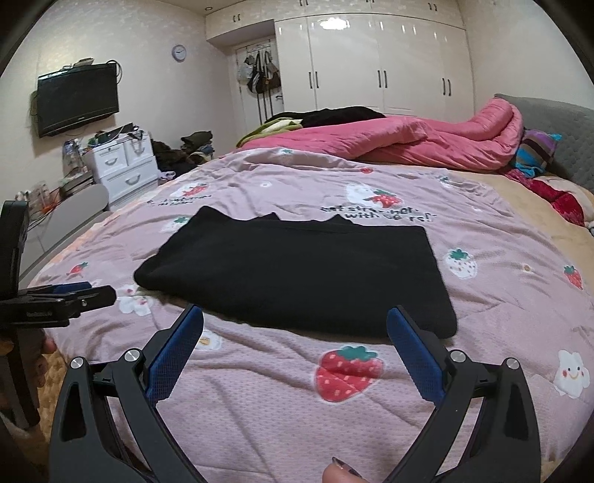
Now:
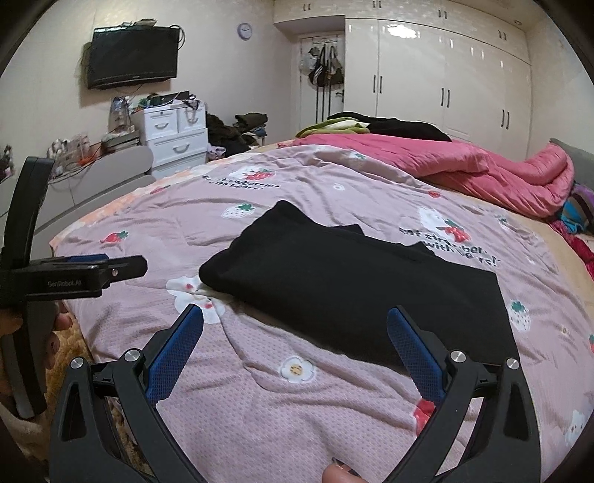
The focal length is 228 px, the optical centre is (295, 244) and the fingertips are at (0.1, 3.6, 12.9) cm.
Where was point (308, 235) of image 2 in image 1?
[228, 231]
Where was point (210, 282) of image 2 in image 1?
[143, 284]
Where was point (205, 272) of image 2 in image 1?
[138, 276]
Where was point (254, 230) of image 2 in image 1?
[179, 236]
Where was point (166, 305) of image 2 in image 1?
[113, 308]
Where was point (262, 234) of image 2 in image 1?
[187, 237]
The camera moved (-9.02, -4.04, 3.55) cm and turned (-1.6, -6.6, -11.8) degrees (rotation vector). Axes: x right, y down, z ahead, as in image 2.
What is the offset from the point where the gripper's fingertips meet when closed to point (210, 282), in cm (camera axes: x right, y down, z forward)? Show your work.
Same point in image 1: (143, 284)
Lens distortion: too large to triangulate
Estimated depth ~ 26.2 cm
Right of the camera ~ -10.4 cm
Down from the camera ~ 4.7 cm
From the fingertips = (right, down, depth) - fingertips = (-10.4, 4.7, 26.2) - (0.1, 3.6, 12.9) = (-10.5, 1.1, 13.3) cm
Between the fingers? no
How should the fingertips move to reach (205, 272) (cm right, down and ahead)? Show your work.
Same point in image 1: (138, 276)
Lens distortion: too large to triangulate
Estimated depth ~ 26.2 cm
Right of the camera ~ -10.9 cm
Down from the camera ~ 3.4 cm
From the fingertips = (right, down, depth) - fingertips = (-10.9, 3.4, 26.2) - (0.1, 3.6, 12.9) = (-11.0, -0.2, 13.3) cm
Between the fingers? no
